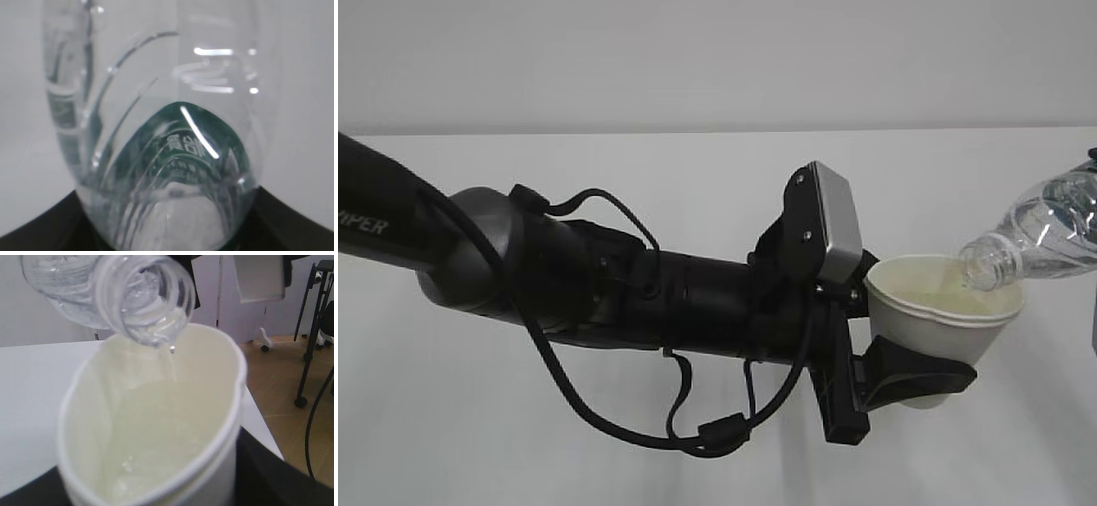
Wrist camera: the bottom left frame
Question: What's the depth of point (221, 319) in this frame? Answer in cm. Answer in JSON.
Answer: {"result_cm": 170.7}

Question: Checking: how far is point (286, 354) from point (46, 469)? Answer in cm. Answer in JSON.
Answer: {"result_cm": 179.9}

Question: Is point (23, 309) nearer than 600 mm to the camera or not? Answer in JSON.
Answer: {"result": false}

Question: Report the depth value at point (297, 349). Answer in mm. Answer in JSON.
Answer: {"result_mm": 1829}

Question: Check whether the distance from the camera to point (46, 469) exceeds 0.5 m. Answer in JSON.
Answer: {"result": false}

